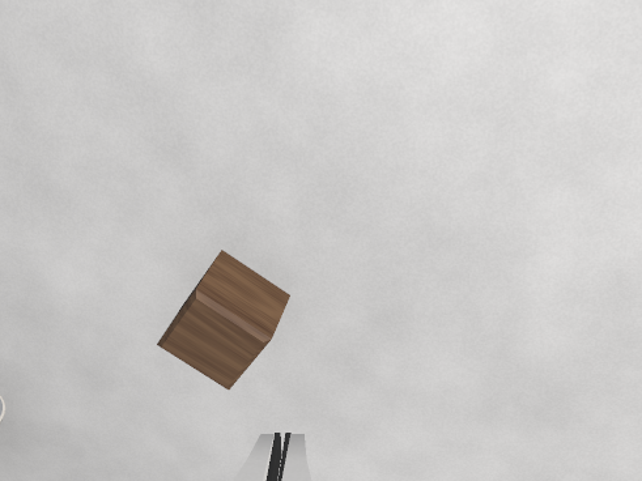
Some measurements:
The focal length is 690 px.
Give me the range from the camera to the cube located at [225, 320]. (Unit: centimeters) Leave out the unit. 19.2
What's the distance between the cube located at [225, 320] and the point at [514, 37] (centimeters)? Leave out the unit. 10.6
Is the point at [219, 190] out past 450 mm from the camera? no
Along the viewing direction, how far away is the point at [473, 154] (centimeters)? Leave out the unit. 18.1
